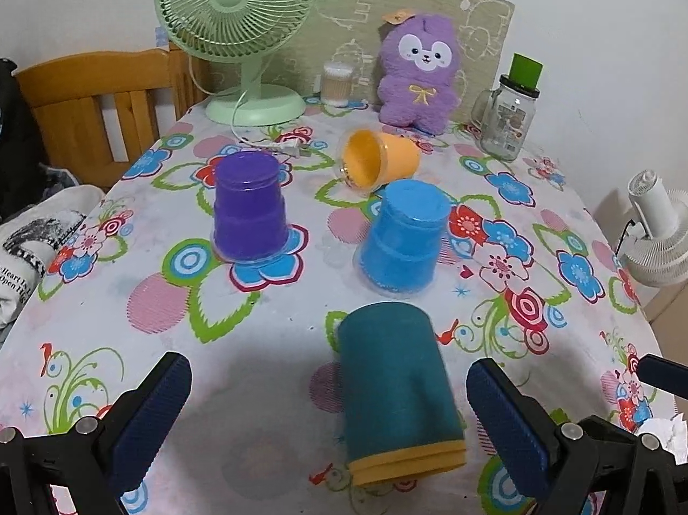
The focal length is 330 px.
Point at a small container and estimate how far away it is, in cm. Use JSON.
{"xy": [337, 84], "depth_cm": 53.4}
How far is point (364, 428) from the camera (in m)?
0.155
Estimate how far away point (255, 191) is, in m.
0.242
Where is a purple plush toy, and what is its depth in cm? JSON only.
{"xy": [421, 73], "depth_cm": 45.7}
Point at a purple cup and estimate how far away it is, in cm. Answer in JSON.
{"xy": [248, 213], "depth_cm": 25.3}
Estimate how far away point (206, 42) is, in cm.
35.1
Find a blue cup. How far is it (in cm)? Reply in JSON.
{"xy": [402, 235], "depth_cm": 23.5}
